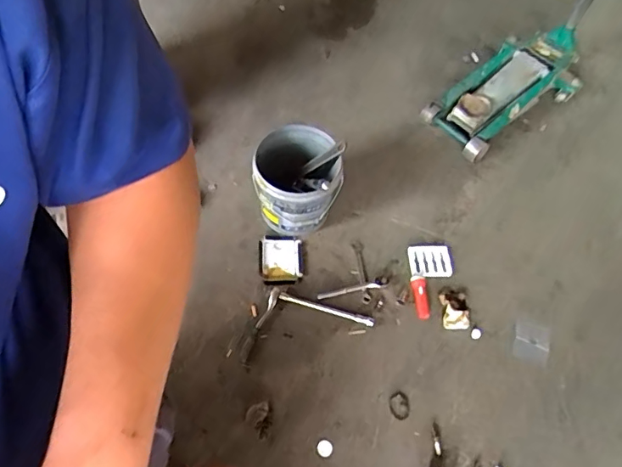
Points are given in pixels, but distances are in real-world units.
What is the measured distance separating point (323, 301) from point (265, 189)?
38.1 cm

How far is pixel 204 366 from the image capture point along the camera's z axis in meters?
1.454

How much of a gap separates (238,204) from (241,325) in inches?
17.75

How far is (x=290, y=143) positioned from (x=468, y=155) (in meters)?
0.645

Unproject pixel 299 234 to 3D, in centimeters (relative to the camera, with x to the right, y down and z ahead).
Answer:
(-3.9, 0.4, 164.0)

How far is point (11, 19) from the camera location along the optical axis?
18.5 centimetres

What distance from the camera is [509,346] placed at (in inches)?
60.40

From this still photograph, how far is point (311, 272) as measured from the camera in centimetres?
162.3

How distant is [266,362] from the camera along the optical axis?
1.461m

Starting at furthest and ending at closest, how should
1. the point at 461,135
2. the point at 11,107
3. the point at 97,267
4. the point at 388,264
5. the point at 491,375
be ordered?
the point at 461,135
the point at 388,264
the point at 491,375
the point at 97,267
the point at 11,107

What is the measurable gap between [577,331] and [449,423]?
0.511 metres

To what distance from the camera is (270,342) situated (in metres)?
1.489

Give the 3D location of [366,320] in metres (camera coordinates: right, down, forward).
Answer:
(0.162, 0.258, 1.540)

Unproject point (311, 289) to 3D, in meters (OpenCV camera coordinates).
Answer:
(-0.001, 0.170, 1.575)

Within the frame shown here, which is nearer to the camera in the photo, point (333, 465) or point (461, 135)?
point (333, 465)

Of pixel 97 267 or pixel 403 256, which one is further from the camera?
pixel 403 256

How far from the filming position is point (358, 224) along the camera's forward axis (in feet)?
5.596

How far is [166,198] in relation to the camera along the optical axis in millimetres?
341

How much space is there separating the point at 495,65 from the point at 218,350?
133.9 cm

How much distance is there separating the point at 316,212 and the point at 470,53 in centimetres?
95.7

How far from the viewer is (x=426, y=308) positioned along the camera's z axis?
5.125 feet

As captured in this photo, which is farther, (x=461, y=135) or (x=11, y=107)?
(x=461, y=135)

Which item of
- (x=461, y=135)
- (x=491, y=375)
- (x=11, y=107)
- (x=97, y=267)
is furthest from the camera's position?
(x=461, y=135)
